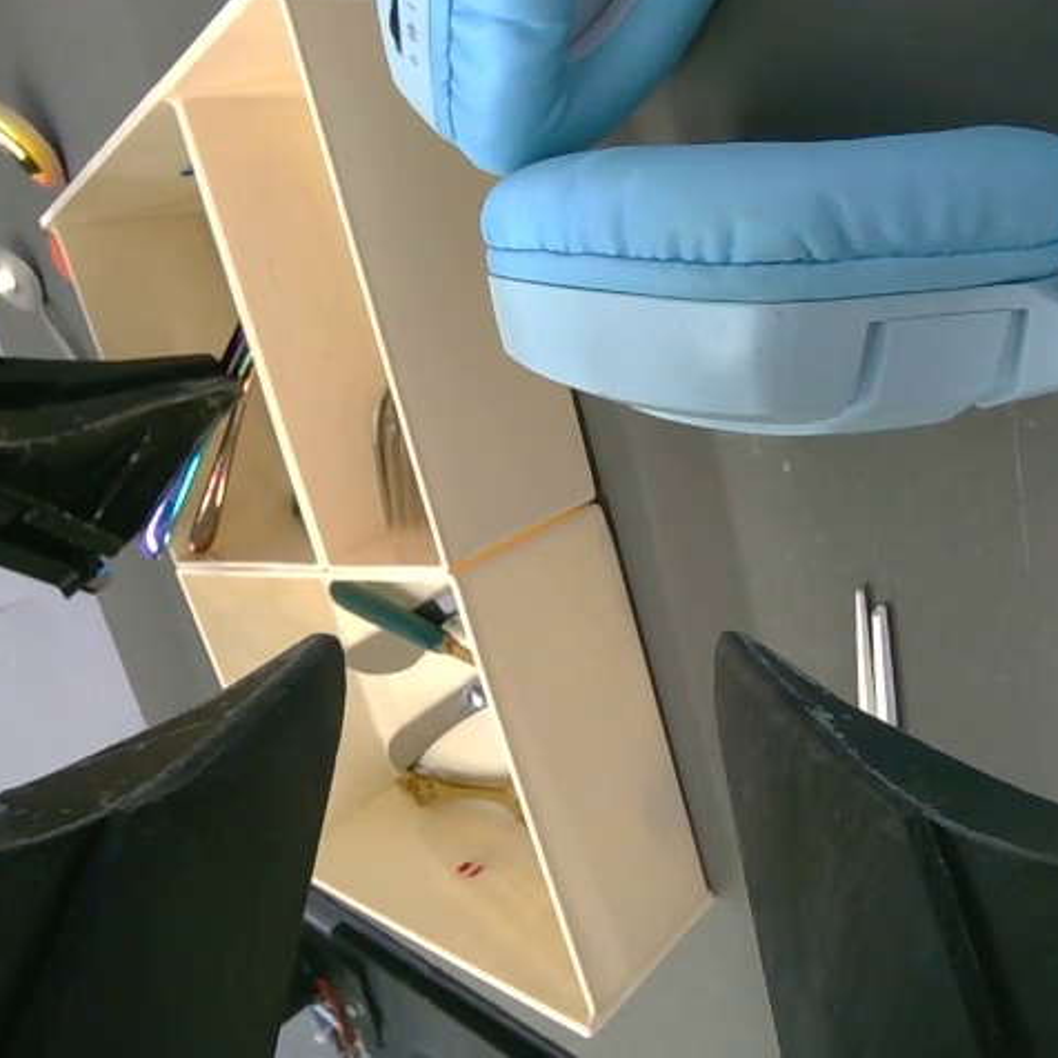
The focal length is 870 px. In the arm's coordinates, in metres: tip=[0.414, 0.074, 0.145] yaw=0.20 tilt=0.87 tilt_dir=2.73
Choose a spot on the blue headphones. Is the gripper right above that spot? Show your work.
Blue headphones: at (863, 285)
Where the gripper would land: (863, 470)
Gap right in the picture ~ 0.031 m
Gap up in the picture ~ 0.059 m
Picture right, in the arm's axes = (cos(yaw), sin(yaw)) = (cos(0.20), sin(0.20)) = (0.980, 0.199)
Picture up, in the arm's axes = (-sin(yaw), cos(yaw)) = (-0.199, 0.980)
Move = gap right * picture right + gap up * picture up = 0.031 * (0.980, 0.199) + 0.059 * (-0.199, 0.980) = (0.019, 0.064) m
New position = tip + move = (0.414, 0.074) + (0.019, 0.064) = (0.433, 0.138) m
Length of the move = sqrt(0.019**2 + 0.064**2) = 0.067 m
Lined up (within 0.02 m)? 0.067 >= 0.02, so no
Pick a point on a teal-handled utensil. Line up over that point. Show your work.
Teal-handled utensil: at (358, 601)
Where the gripper would land: (863, 470)
Gap right in the picture ~ -0.227 m
Gap up in the picture ~ -0.121 m
Picture right, in the arm's axes = (cos(yaw), sin(yaw)) = (cos(0.20), sin(0.20)) = (0.980, 0.199)
Picture up, in the arm's axes = (-sin(yaw), cos(yaw)) = (-0.199, 0.980)
Move = gap right * picture right + gap up * picture up = -0.227 * (0.980, 0.199) + (-0.121) * (-0.199, 0.980) = (-0.198, -0.164) m
New position = tip + move = (0.414, 0.074) + (-0.198, -0.164) = (0.216, -0.090) m
Length of the move = sqrt((-0.198)**2 + (-0.164)**2) = 0.257 m
Lined up already (within 0.02 m)? 0.257 >= 0.02, so no
